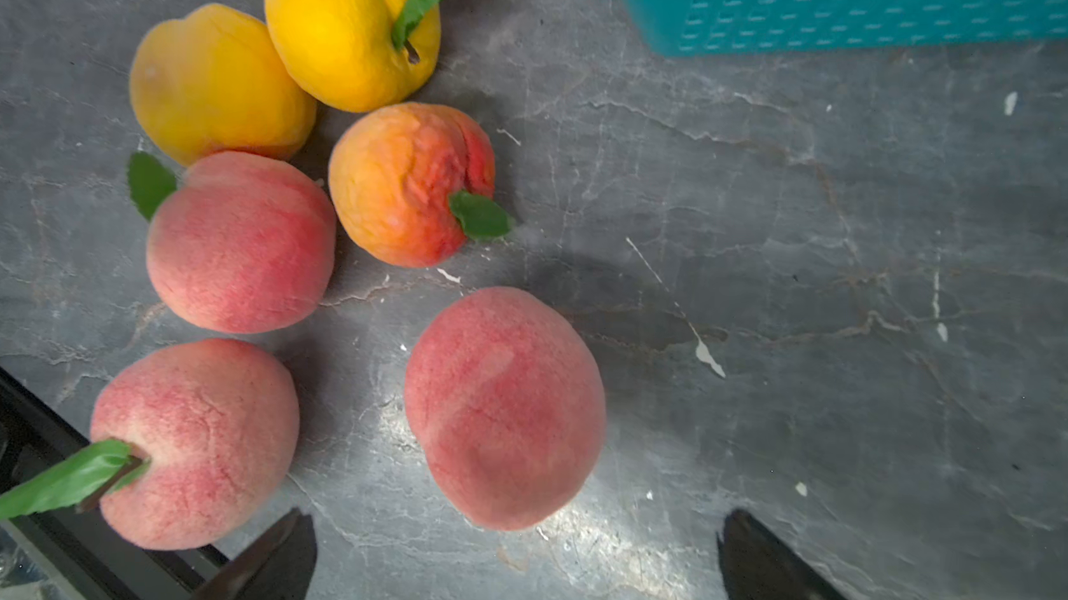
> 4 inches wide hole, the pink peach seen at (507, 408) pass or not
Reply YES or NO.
YES.
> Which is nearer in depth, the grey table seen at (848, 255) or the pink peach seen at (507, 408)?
The pink peach.
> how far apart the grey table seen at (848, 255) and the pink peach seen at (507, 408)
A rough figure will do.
About 6 inches.
